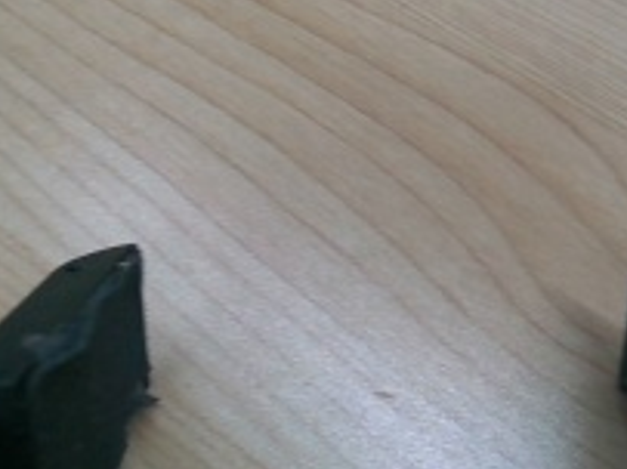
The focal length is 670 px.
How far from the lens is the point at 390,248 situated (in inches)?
4.57

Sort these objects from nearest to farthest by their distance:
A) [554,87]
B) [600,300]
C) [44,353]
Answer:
[44,353] → [600,300] → [554,87]

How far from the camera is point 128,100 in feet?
0.44

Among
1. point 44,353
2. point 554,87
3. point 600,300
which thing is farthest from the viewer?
point 554,87

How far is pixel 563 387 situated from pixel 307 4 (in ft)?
0.31

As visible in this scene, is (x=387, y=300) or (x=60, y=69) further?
(x=60, y=69)

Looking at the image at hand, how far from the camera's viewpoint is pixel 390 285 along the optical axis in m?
0.11

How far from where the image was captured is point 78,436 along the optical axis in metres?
0.07

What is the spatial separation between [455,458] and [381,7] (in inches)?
3.74

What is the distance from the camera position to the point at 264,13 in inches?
5.71

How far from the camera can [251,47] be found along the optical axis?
140mm

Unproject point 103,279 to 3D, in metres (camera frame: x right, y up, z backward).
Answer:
(-0.025, -0.005, -0.081)

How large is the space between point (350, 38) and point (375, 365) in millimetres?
71

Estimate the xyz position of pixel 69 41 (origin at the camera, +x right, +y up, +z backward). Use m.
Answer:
(-0.051, 0.040, -0.142)

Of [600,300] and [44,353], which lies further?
[600,300]

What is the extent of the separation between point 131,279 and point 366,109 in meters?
0.06

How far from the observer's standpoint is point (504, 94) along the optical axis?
0.13 meters

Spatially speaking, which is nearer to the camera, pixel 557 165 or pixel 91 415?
pixel 91 415

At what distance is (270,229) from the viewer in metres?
0.12

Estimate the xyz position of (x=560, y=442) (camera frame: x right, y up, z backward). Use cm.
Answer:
(3.7, -3.1, -9.9)

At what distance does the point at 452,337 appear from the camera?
10.8 centimetres

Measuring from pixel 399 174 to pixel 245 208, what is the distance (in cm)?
2.9

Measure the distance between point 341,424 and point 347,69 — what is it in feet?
0.23
